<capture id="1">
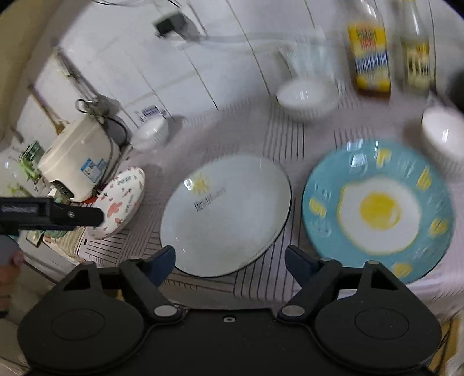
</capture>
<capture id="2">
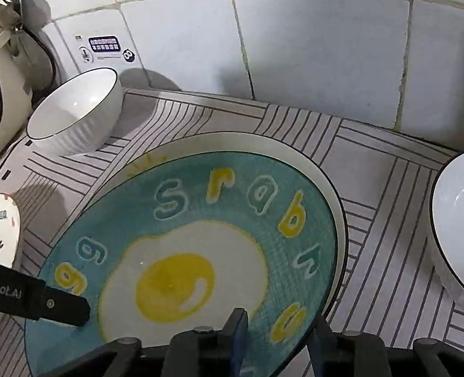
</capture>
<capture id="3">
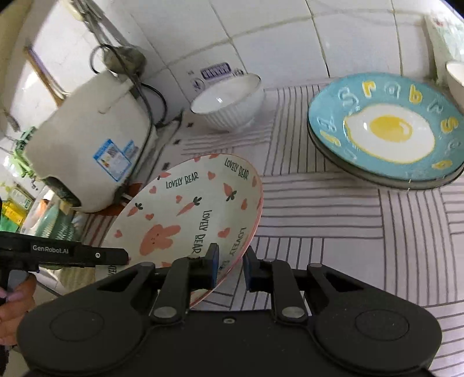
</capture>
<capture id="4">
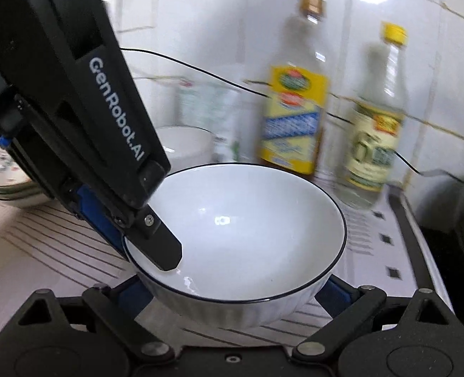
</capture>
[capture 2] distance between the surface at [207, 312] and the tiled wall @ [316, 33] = 231 mm
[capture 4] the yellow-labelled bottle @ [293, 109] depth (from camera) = 312 mm
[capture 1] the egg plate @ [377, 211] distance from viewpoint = 225 mm
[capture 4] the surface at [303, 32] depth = 286 mm
